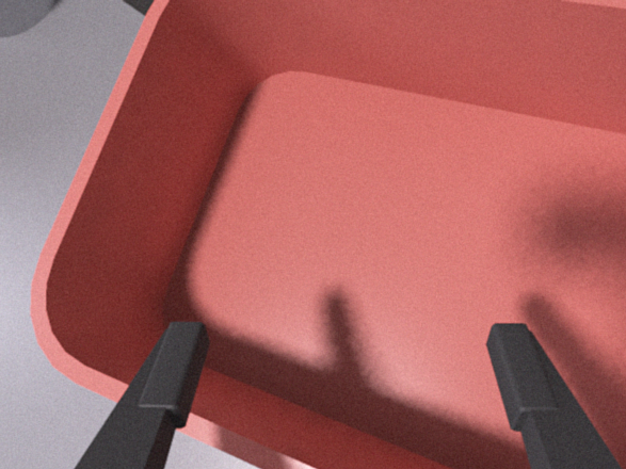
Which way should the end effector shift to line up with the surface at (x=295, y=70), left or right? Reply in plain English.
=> From what I can see, left.
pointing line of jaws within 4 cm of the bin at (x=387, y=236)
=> yes
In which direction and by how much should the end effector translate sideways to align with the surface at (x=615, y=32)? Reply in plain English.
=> Best guess: 6.8 cm to the right.
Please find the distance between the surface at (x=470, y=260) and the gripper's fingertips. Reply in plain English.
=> Estimated at 7.3 cm.
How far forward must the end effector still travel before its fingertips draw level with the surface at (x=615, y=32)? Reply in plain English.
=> Still 6.0 cm.
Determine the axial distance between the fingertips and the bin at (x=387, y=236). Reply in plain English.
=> Estimated 6.6 cm.
